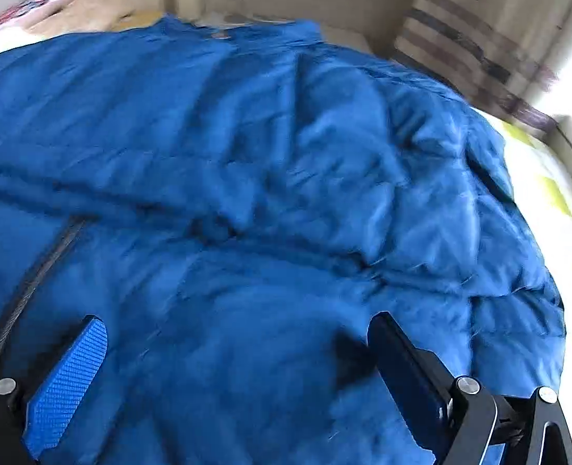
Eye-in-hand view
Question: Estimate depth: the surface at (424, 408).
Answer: 73 mm

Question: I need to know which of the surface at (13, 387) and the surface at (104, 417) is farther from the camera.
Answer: The surface at (104, 417)

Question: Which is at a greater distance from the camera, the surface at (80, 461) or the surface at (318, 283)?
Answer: The surface at (318, 283)

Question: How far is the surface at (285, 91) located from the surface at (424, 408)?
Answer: 150 mm

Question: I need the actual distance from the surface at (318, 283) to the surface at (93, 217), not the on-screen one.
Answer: 105 mm

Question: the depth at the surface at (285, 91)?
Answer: 154 mm

